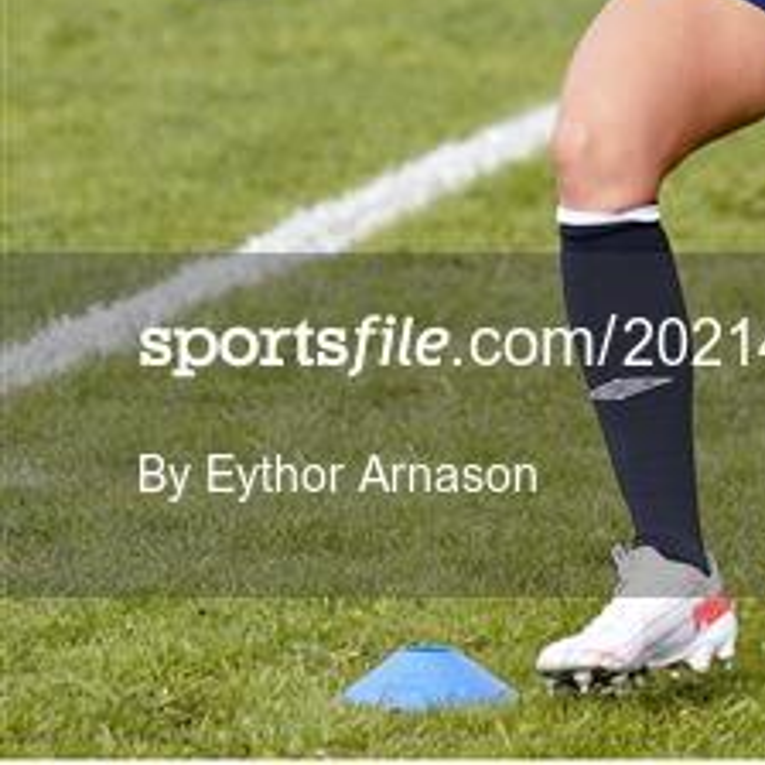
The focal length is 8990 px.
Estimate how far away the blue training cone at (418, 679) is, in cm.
1109.4
